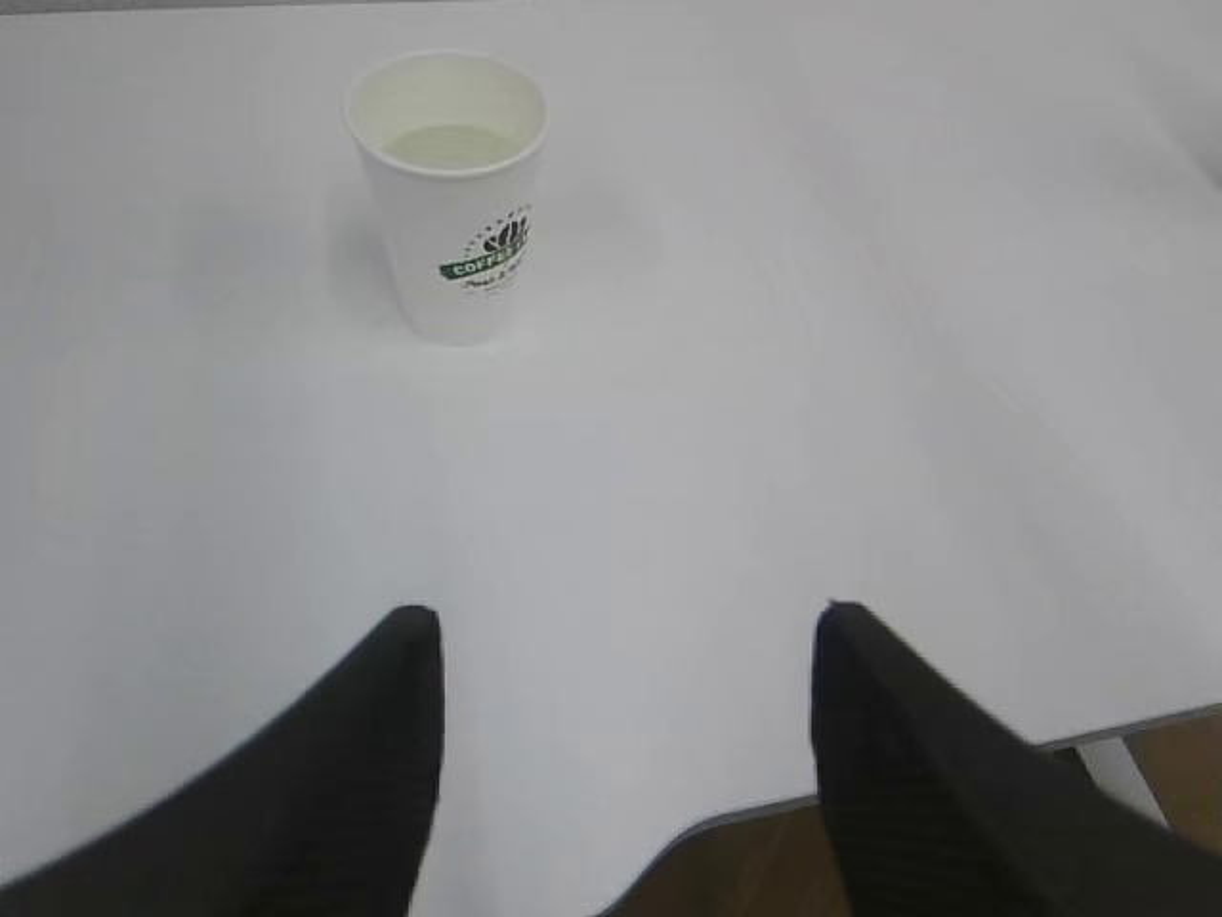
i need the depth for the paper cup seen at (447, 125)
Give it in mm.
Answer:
About 447 mm.
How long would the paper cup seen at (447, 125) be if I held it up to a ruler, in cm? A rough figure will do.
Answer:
About 13 cm.
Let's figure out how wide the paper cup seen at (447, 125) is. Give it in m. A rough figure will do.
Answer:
About 0.07 m.
